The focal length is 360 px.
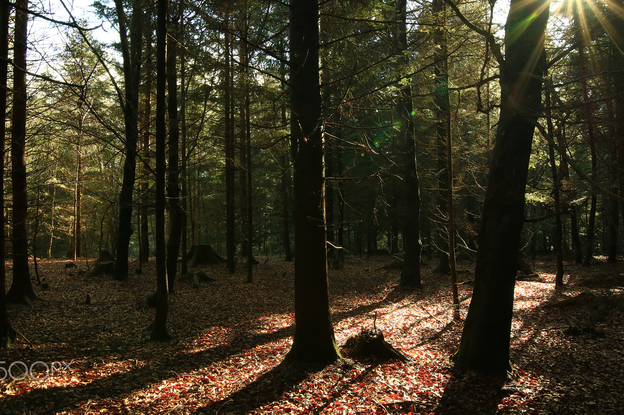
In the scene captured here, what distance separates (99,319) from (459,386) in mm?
7298

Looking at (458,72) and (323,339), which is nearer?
(323,339)

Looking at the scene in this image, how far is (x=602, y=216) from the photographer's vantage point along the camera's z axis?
12.3m

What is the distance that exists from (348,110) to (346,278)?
9.46 m

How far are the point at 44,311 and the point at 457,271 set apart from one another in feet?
49.9

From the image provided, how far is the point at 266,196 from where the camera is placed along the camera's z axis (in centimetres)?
2723

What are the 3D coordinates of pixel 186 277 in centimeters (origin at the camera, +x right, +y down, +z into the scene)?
(-449, 248, 1289)

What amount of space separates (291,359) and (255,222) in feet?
63.4

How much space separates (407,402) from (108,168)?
1728 centimetres

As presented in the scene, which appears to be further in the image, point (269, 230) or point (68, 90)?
point (269, 230)

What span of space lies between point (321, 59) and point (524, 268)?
13.9 meters

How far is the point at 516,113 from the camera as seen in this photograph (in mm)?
4390

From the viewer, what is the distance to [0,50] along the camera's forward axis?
5.34 m

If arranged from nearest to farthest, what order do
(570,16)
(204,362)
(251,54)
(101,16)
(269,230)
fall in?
(204,362)
(251,54)
(570,16)
(101,16)
(269,230)

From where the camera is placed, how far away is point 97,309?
865 cm

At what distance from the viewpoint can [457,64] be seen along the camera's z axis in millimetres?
9984

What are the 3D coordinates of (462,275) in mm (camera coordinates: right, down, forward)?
(6472, 2910, 15690)

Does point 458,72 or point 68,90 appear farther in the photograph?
point 458,72

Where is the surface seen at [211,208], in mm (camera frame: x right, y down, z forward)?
(-7115, 65, 25420)

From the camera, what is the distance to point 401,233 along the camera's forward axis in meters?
29.2

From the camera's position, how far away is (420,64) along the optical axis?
912 centimetres

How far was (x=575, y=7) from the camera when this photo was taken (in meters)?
9.24

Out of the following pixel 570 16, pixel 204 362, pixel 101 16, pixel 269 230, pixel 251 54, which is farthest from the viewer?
pixel 269 230
